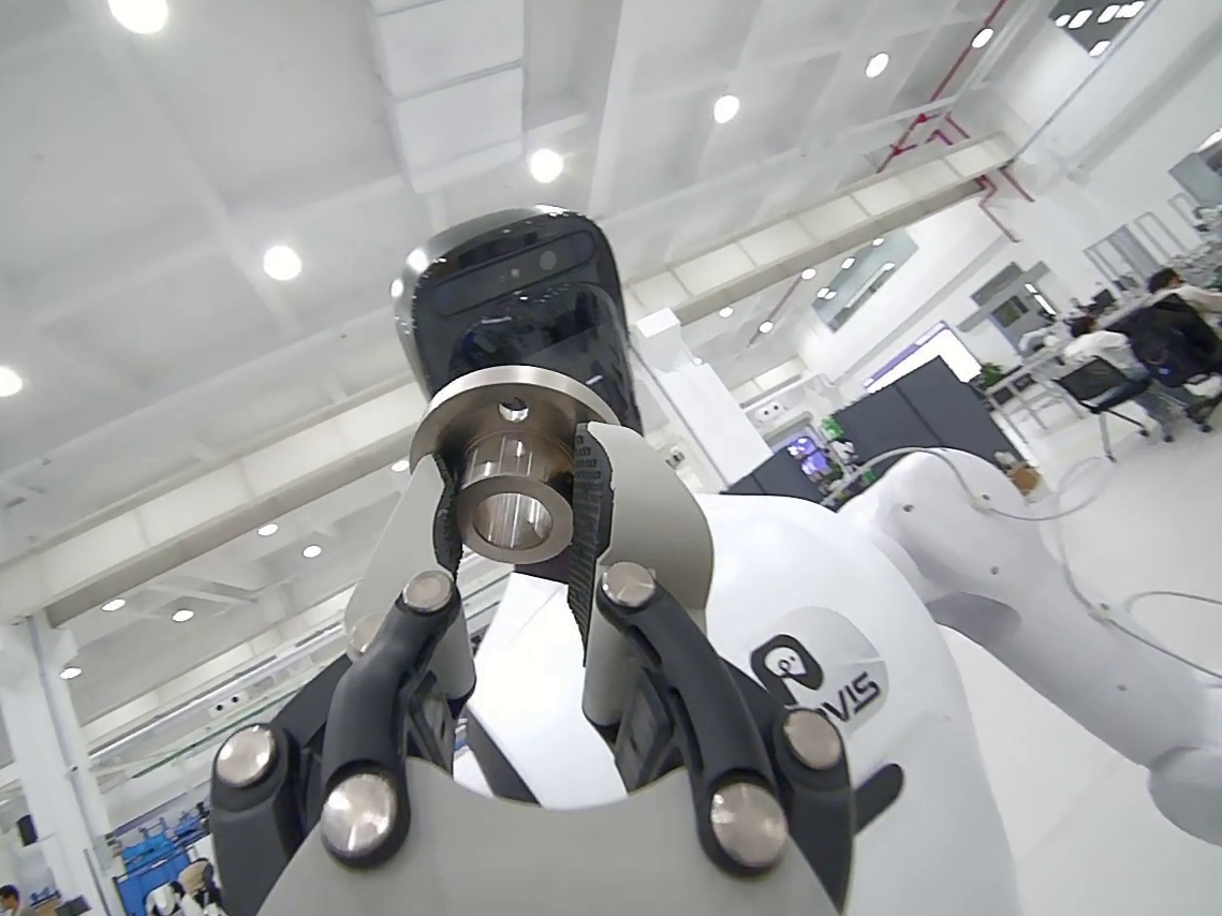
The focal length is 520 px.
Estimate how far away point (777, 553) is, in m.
0.308
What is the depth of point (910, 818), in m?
0.232
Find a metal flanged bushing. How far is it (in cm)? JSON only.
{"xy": [503, 429], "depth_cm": 13.0}
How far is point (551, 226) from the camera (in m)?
0.317
